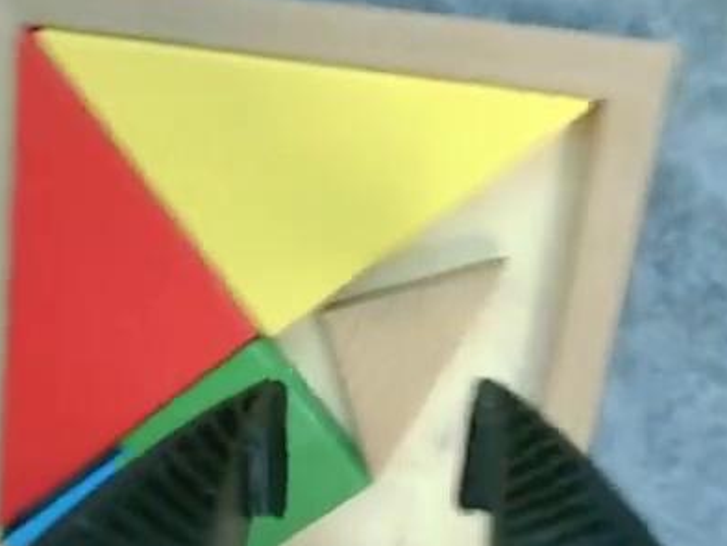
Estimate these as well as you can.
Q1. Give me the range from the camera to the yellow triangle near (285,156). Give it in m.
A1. approx. 0.143 metres

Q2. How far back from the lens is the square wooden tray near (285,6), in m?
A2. approx. 0.139 metres

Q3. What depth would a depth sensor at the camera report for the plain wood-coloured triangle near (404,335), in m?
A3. approx. 0.155 metres

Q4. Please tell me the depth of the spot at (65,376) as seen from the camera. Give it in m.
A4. approx. 0.158 metres

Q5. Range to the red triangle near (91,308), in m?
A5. approx. 0.154 metres

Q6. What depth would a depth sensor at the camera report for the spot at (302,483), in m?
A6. approx. 0.157 metres

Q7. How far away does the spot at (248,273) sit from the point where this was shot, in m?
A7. approx. 0.148 metres

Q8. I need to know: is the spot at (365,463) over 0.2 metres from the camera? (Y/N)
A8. N

